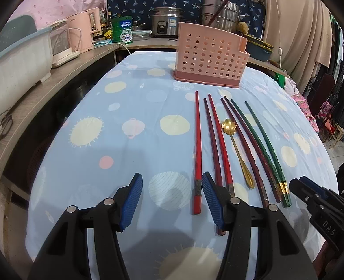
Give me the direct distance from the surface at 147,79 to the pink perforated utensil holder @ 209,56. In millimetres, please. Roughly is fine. Straight line: 156 mm.
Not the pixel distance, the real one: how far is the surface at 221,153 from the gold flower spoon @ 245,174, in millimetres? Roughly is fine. Best guess: 44 mm.
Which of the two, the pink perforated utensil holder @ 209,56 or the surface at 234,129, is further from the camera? The pink perforated utensil holder @ 209,56 sits farther back.
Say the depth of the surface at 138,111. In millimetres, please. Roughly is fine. Somewhere near 221 mm.
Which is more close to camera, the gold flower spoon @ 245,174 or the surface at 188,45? It's the gold flower spoon @ 245,174.
